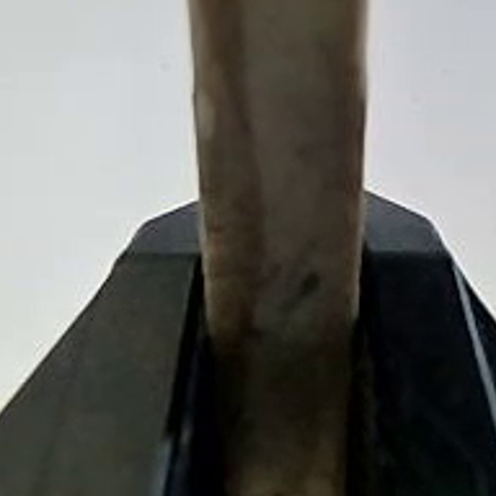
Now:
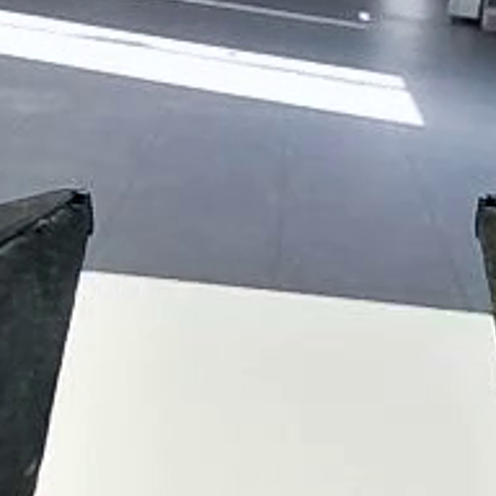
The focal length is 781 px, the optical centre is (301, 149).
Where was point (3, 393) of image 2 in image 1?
on the gripper
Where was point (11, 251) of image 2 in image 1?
on the gripper
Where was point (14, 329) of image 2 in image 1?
on the gripper
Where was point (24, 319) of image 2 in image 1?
on the gripper
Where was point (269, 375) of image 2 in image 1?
out of view
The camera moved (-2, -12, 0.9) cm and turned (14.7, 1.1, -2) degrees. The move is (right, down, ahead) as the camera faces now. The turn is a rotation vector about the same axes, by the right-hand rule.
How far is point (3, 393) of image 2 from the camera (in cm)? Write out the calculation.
Same point in image 1: it moves with the camera, so can't triangulate
Estimated depth ≈ 7.7 cm
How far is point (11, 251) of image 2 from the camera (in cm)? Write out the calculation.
Same point in image 1: it moves with the camera, so can't triangulate
Estimated depth ≈ 7.8 cm
